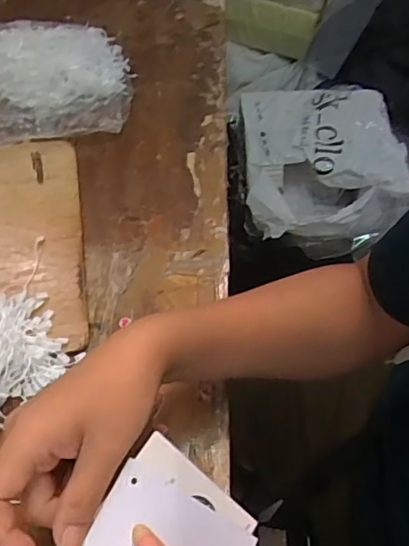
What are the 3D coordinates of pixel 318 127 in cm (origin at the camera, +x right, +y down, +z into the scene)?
(19.7, -25.1, 95.0)

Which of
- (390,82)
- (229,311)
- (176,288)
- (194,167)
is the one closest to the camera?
(229,311)

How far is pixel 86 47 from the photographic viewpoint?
0.64 metres

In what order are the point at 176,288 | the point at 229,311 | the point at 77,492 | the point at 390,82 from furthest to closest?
the point at 390,82, the point at 176,288, the point at 229,311, the point at 77,492

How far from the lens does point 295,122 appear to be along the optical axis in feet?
3.17

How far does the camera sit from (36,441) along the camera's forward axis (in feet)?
0.91

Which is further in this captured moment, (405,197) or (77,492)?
(405,197)

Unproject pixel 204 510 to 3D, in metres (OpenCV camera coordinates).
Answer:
(0.000, 0.143, 0.324)

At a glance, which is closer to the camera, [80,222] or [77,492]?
[77,492]

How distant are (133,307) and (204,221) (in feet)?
0.37

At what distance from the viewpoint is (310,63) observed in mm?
1158

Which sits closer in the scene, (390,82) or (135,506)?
(135,506)

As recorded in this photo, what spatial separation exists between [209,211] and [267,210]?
0.36m

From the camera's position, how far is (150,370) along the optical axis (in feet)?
1.05

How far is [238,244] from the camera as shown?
0.97m

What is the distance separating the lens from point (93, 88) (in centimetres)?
61.4

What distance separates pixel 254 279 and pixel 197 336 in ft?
1.90

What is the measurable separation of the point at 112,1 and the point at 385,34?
0.69 m

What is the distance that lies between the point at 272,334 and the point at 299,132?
64.1 centimetres

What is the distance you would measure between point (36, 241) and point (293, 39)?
968mm

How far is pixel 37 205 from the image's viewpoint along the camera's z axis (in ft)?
1.75

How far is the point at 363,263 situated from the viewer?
43.3cm

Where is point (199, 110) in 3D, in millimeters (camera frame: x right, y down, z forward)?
(-5, -181, 616)
